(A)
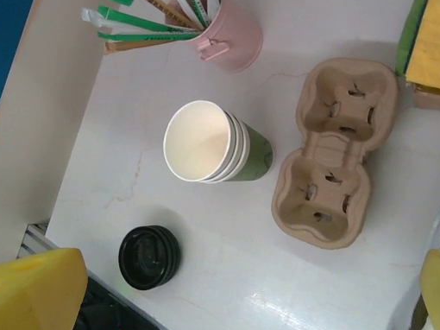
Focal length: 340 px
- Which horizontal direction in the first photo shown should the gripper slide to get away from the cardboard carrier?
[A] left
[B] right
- A
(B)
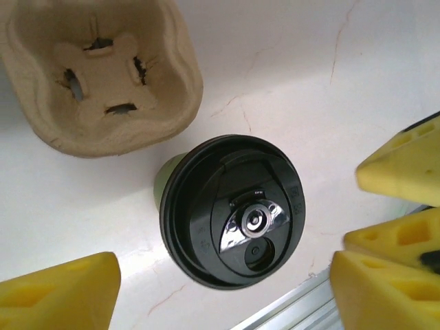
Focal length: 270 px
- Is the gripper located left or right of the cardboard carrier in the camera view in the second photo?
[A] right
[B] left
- A
